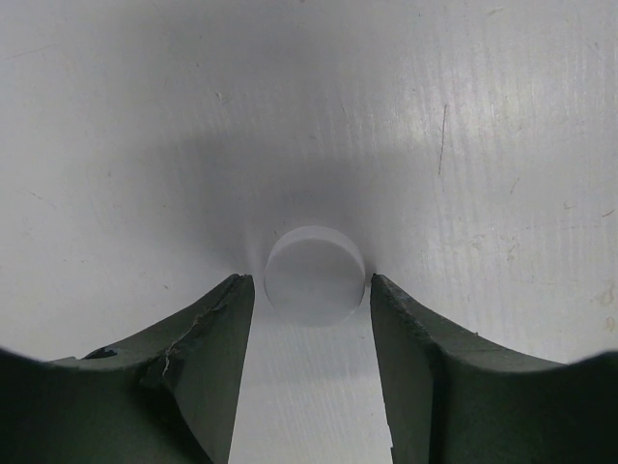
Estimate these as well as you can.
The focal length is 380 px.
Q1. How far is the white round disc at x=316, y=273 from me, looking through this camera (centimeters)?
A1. Approximately 14.2 cm

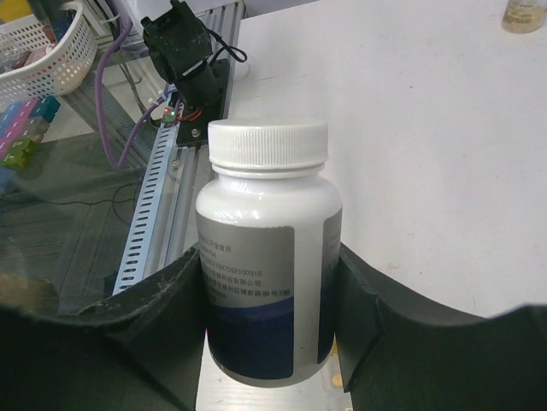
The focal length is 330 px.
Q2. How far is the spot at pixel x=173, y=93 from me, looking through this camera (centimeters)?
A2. Approximately 59.9 cm

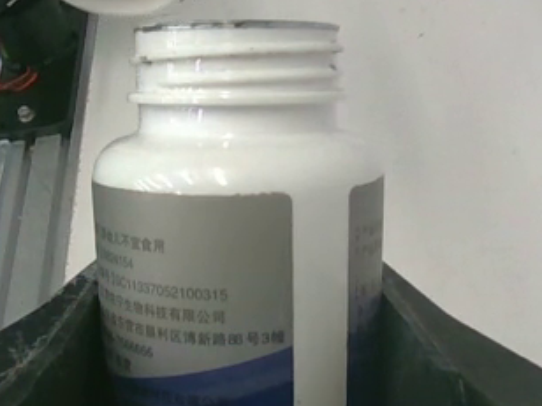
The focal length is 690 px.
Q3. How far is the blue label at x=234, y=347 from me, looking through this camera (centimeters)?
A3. Approximately 10.1 cm

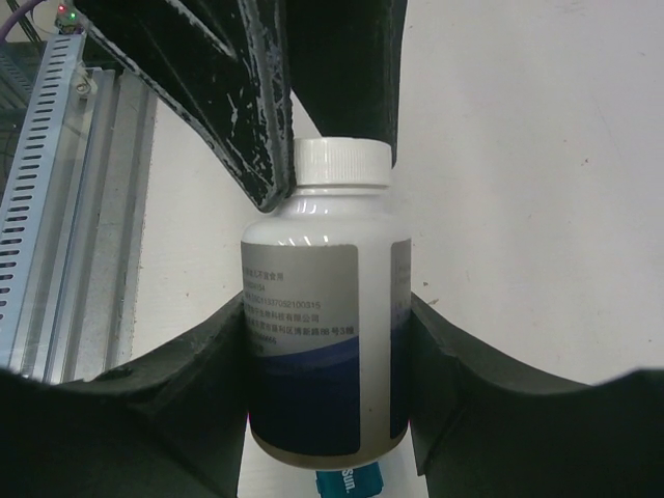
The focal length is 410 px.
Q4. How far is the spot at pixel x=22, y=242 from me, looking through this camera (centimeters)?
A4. Approximately 33.9 cm

